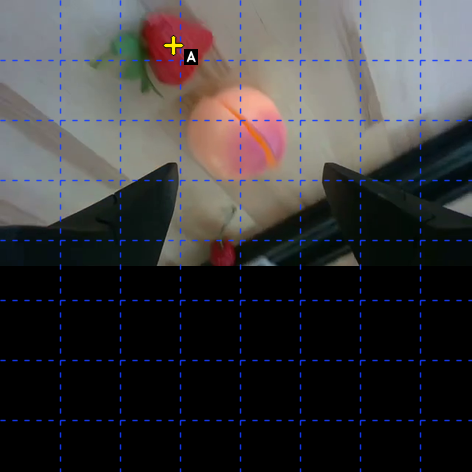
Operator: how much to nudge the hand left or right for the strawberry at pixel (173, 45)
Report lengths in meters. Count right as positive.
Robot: -0.037
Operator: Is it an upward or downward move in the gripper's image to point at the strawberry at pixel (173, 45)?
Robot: up
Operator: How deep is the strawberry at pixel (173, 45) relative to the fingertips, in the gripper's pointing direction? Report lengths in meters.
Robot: 0.014
